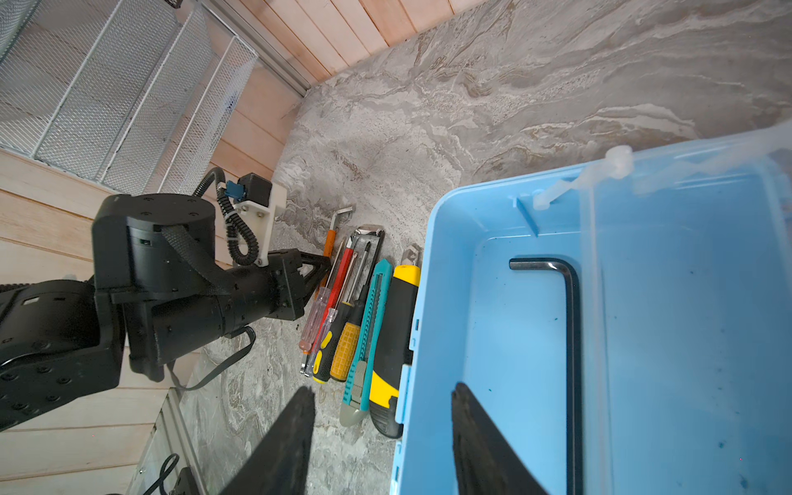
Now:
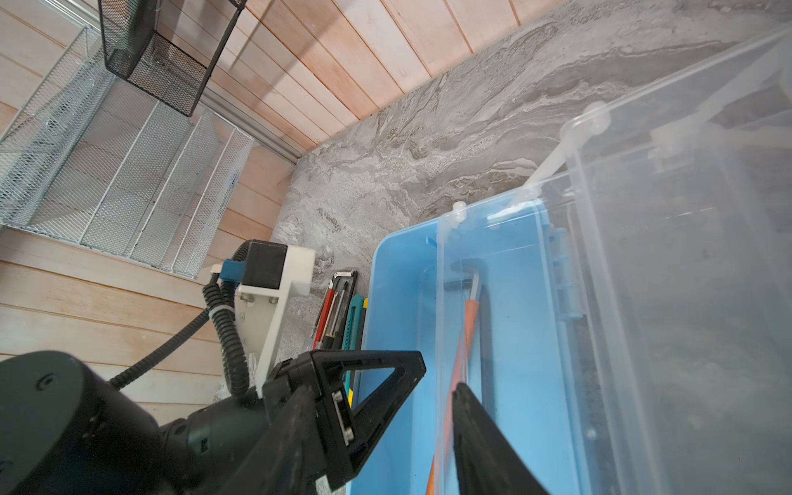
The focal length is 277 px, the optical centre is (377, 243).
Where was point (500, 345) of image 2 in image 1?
[599, 351]
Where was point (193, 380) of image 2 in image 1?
hidden
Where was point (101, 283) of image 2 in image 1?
[68, 210]
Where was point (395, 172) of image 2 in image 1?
[441, 112]
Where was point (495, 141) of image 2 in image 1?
[603, 78]
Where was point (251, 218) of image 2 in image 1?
[248, 154]
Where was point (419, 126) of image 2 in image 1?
[479, 54]
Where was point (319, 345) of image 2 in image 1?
[333, 312]
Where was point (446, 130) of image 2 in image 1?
[523, 61]
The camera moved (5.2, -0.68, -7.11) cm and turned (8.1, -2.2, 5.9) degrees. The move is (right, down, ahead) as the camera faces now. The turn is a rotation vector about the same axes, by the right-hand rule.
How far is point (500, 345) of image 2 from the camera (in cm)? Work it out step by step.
In image 1: (599, 351)
Lens distortion: small
Corrected for the turn = (599, 351) rotated by (-8.1, 2.2, -5.9) degrees = (645, 377)
Parallax in x = 645 - 500 = 145 px
Pixels from centre = 645 - 377 = 268 px
Depth = (focal length × move right - pixels from centre × move ahead) / parallax = (277 × 5.2 - 268 × (-7.11)) / 145 = (1440.4 - (-1905.48)) / 145 = 3345.88 / 145 = 23.1 cm
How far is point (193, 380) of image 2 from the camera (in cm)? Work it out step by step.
In image 1: hidden, so can't triangulate
Estimated depth ≈ 66.1 cm
